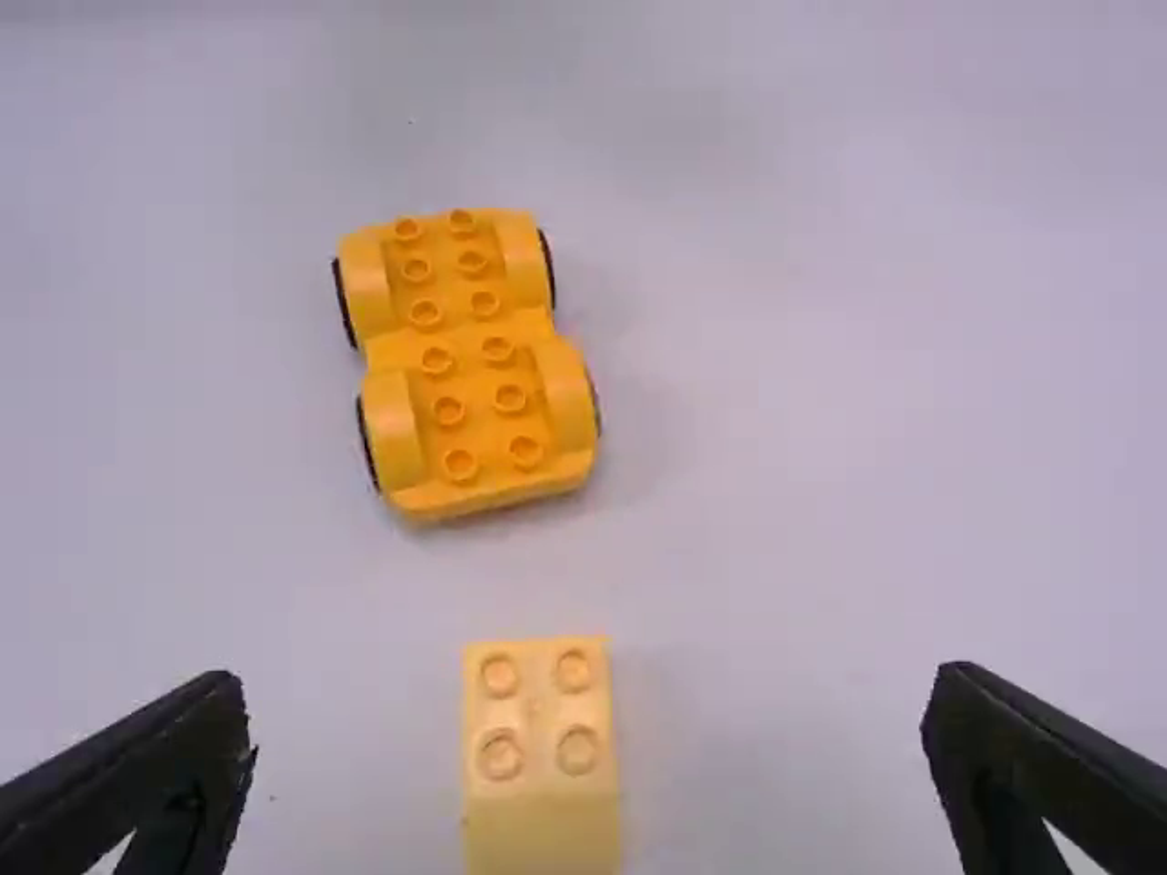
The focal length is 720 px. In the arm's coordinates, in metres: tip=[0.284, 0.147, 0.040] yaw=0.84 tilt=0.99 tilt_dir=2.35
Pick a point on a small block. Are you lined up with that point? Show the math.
Small block: at (544, 748)
Spot straight below the gripper: (567, 761)
Gap right in the image ≈ -0.004 m
Gap up in the image ≈ 0.003 m
Image right, in the arm's axes = (cos(yaw), sin(yaw)) = (cos(0.84), sin(0.84)) = (0.667, 0.745)
Image up, in the arm's axes = (-sin(yaw), cos(yaw)) = (-0.745, 0.667)
Move = gap right × image right + gap up × image up = -0.004 × (0.667, 0.745) + 0.003 × (-0.745, 0.667) = (-0.005, -0.001) m
New position = tip + move = (0.284, 0.147) + (-0.005, -0.001) = (0.279, 0.146) m
Distance to move = √((-0.005)² + (-0.001)²) = 0.005 m
Lined up (within 0.02 m)? 0.005 < 0.02, so yes
